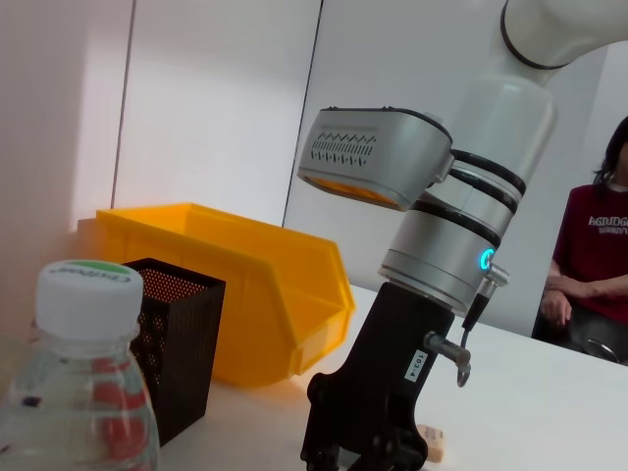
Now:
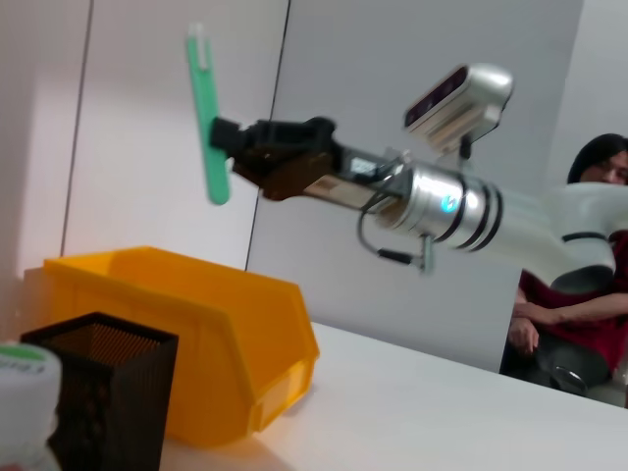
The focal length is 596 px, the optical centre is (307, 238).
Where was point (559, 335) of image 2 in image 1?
[593, 308]
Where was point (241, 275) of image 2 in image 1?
[280, 231]
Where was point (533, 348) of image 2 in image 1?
[565, 321]
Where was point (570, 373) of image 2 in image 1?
[602, 346]
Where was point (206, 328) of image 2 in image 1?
[250, 276]
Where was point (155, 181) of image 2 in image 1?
[199, 139]
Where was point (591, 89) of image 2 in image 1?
out of view
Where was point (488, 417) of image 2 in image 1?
[518, 376]
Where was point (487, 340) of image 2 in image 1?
[519, 304]
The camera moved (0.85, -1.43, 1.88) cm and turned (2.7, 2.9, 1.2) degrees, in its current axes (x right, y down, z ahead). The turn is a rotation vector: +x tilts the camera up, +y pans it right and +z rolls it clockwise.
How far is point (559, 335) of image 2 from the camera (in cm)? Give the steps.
Match in image 1: (593, 308)
Lens distortion: small
With the camera's turn undone = (593, 308) rotated by (-2.7, -2.9, -1.2) degrees = (560, 329)
Parallax in y = 329 - 335 = -6 px, too small to triangulate
Depth: about 210.1 cm
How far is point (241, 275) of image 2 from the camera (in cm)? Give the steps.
Match in image 1: (280, 231)
Lens distortion: small
With the camera's turn undone = (280, 231) rotated by (-2.7, -2.9, -1.2) degrees = (250, 260)
Parallax in y = 260 - 275 = -15 px
Pixels from centre = 260 - 238 = 22 px
Depth = (focal length * move down - pixels from centre * move ahead) / parallax = (596 * (-1.43) - 22 * 1.88) / (-15) = (-852.28 - 41.36) / (-15) = -893.64 / (-15) = 59.6 cm
